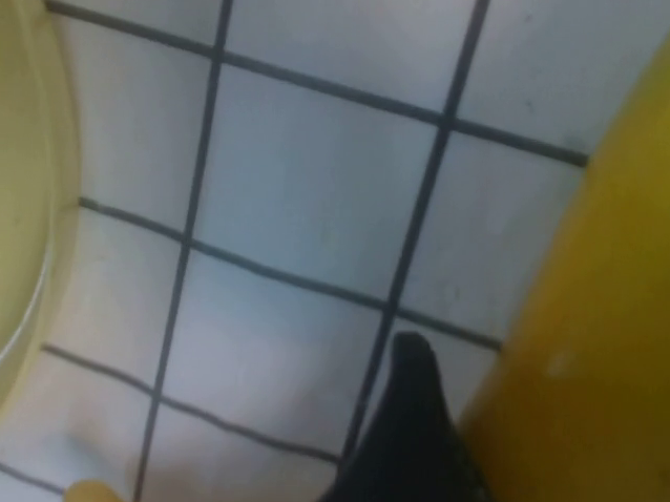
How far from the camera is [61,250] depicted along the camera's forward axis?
187 millimetres

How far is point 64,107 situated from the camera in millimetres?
178

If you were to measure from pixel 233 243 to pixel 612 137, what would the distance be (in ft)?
0.32

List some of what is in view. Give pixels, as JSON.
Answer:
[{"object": "banana", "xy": [587, 347]}]

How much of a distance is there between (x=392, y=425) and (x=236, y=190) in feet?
0.34

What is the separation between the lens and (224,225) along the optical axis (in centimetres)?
17.5

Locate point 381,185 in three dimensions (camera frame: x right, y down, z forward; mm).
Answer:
(12, -17, 164)

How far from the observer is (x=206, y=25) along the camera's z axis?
166 millimetres

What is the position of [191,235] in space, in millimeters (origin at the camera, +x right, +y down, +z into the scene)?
(-40, -4, 178)

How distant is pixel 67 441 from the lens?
203 mm

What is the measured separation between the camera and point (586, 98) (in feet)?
0.48

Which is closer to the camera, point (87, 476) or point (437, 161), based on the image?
point (437, 161)

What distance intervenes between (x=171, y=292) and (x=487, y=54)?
0.11 m

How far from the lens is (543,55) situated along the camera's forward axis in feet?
0.48

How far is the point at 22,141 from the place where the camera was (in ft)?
0.59

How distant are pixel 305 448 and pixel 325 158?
8.3cm
